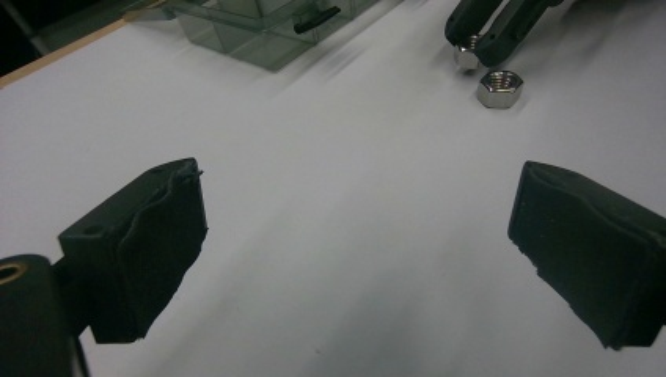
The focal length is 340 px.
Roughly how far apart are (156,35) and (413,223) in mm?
347

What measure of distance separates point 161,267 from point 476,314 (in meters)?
0.107

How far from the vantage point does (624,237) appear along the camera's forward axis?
0.061 meters

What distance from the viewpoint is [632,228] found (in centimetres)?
6.0

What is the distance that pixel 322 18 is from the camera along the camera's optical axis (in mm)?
241

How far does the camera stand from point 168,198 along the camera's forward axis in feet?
0.257

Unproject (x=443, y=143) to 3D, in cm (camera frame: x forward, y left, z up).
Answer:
(18.6, -6.1, 2.5)

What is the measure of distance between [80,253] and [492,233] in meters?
0.142

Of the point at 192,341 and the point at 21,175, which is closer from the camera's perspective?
the point at 192,341

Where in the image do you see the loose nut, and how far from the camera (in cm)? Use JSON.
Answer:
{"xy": [501, 87], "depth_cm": 19.8}

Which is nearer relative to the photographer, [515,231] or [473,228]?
[515,231]

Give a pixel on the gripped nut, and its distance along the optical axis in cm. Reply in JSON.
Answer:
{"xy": [467, 58], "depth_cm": 21.4}

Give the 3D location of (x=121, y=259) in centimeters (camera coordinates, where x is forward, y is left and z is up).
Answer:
(6.5, 4.1, -1.4)

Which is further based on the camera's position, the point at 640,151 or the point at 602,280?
the point at 640,151

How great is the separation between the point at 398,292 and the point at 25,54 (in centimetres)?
172.8

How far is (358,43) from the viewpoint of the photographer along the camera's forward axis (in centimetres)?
27.5

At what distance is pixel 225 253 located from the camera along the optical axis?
0.526 ft

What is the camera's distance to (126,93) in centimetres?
28.1

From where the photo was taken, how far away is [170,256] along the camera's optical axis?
8.0 centimetres
